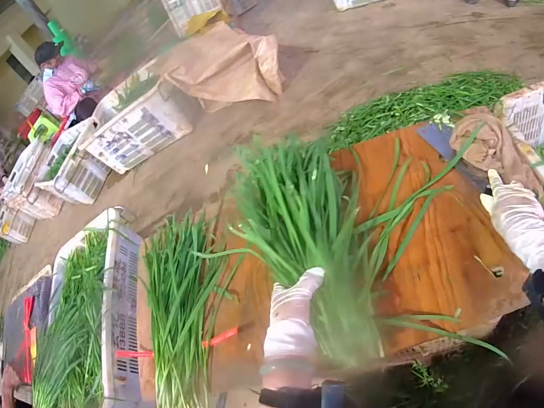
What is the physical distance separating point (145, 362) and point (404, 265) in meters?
0.572

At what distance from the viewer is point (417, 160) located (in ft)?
1.784

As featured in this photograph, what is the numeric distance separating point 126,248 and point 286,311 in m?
0.793

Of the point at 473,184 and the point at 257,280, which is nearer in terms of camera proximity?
the point at 473,184

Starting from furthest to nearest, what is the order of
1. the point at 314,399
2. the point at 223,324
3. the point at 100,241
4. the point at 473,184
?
the point at 100,241 > the point at 223,324 > the point at 473,184 > the point at 314,399

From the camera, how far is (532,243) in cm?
30.3

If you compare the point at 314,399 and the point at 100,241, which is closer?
the point at 314,399

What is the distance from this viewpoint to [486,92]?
2.912ft

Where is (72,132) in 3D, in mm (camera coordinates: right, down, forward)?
(-1589, -588, 2135)

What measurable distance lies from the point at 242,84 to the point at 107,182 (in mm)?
1104

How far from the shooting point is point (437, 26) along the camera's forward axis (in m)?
1.334

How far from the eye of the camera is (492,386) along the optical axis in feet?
1.645

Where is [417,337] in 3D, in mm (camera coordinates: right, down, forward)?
(202, 191, 401)

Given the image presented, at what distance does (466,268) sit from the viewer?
41.3 cm

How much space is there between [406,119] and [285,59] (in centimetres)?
94.8

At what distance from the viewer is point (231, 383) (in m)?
0.502

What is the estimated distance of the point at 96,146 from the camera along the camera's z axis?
162.9cm

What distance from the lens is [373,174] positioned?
57.2cm

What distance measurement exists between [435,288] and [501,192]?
7.18 inches

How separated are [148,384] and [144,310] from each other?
0.549ft

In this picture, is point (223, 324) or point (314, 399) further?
point (223, 324)

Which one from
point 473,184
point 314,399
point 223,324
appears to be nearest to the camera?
point 314,399

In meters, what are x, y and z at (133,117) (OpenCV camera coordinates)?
(-0.729, -0.445, 1.520)
